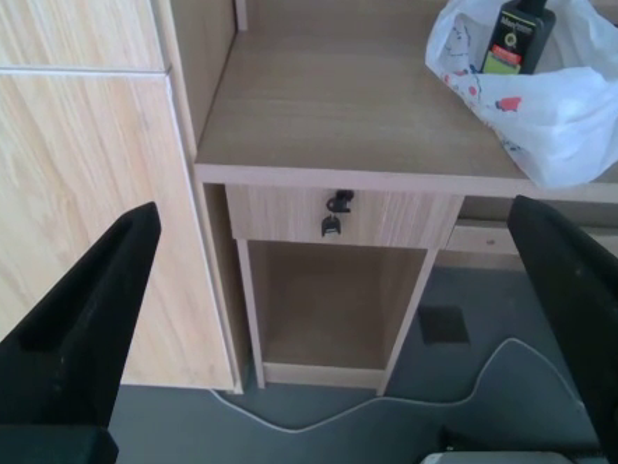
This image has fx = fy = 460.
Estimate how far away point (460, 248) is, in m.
0.620
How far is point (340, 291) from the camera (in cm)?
106.2
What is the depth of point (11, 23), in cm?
40.3
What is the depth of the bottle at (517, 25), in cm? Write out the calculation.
Real size ≈ 6.4 cm
Endpoints: (498, 19), (549, 36)
Apparent size = √((549 − 498)² + (36 − 19)²) = 54 px
Depth = focal length × real size / apparent size = 460 × 6.4 / 54 = 54.5 cm
